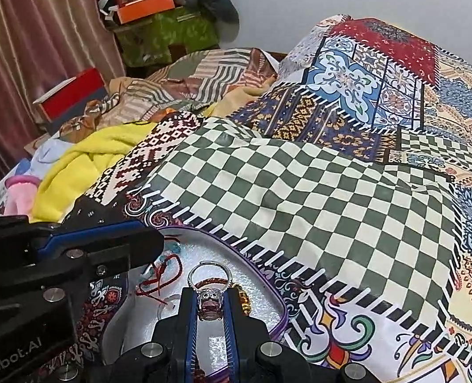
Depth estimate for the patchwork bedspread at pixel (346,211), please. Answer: Roughly 17.5cm from the viewpoint.
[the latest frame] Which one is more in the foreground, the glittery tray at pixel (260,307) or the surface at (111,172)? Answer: Looks like the glittery tray at pixel (260,307).
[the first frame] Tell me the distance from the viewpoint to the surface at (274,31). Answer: Approximately 132.2cm.
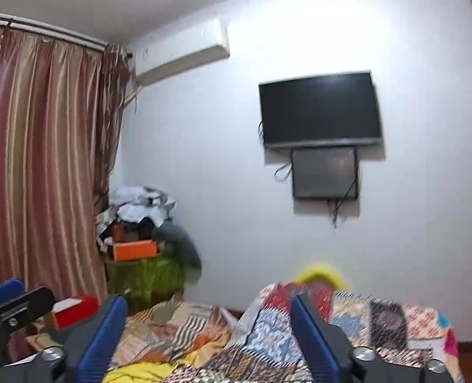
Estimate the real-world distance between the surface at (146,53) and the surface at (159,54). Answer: Roughly 16.3cm in a straight line.
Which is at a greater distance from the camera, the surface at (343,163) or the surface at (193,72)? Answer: the surface at (193,72)
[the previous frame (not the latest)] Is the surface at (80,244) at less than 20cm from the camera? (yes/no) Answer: yes
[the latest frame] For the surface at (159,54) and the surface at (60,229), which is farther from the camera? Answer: My answer is the surface at (159,54).
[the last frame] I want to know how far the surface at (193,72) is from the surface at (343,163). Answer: roughly 131.2cm
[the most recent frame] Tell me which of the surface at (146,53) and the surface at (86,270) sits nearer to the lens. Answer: The surface at (86,270) is nearer.
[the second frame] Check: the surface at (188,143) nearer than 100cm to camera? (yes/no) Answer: no
